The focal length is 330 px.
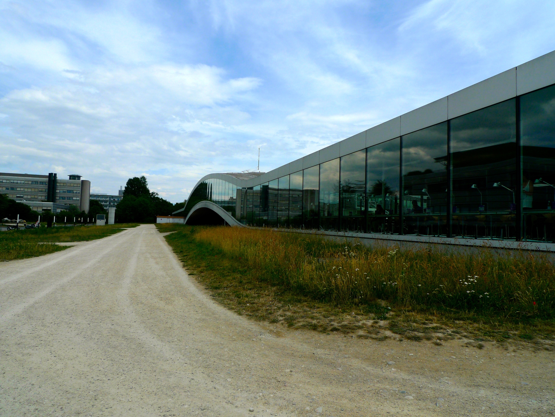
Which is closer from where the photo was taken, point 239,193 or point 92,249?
point 92,249

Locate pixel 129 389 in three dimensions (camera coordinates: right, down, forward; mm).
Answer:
(-1444, 1773, 3271)

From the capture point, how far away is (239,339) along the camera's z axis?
15.6ft

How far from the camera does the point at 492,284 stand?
20.2 ft

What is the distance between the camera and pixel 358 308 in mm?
6062

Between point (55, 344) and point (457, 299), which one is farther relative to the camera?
point (457, 299)

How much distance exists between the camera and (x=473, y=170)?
968cm

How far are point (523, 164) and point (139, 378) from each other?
371 inches

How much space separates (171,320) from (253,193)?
962 inches

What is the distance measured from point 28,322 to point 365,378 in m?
5.21

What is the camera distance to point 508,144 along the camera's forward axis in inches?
343

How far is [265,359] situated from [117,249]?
16630 millimetres

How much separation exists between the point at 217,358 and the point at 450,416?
8.28ft

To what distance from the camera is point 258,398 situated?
3.16m

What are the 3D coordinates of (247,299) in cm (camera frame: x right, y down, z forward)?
(-63, 191, 701)

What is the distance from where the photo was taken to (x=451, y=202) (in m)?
10.3

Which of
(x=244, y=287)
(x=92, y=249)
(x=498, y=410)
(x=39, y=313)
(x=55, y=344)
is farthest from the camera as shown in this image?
(x=92, y=249)

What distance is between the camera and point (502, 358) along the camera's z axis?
4004 mm

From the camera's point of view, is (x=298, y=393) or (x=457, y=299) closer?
(x=298, y=393)

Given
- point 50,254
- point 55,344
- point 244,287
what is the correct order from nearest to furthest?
point 55,344
point 244,287
point 50,254

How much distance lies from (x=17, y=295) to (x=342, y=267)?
699cm

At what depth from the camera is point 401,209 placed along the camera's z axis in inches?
477

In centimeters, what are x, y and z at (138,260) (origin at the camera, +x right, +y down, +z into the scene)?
(-562, 212, 1352)
